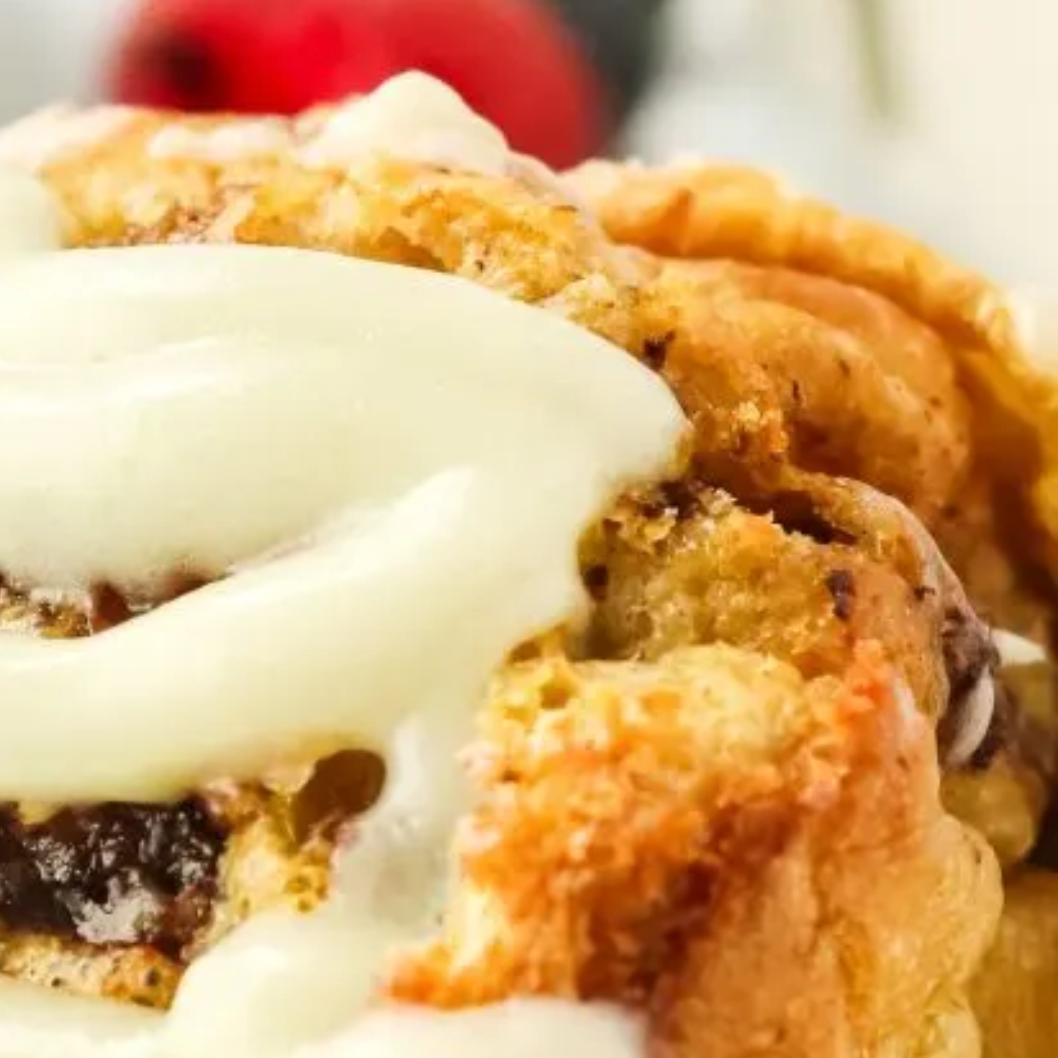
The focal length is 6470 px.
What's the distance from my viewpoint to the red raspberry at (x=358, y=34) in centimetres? About 29.8 centimetres
